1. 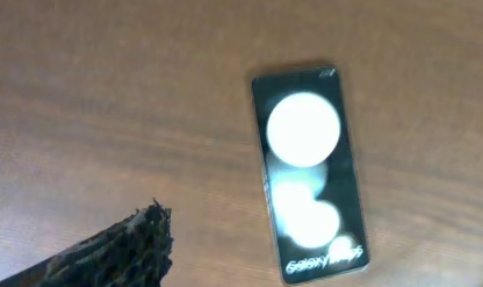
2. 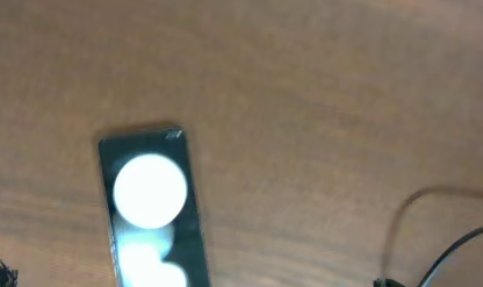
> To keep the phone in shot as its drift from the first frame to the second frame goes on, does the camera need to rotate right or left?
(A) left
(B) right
A
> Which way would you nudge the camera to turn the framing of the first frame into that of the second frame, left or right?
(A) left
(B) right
B
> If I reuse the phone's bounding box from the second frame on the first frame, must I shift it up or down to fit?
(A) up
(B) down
A
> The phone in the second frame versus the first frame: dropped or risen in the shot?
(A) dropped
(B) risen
A
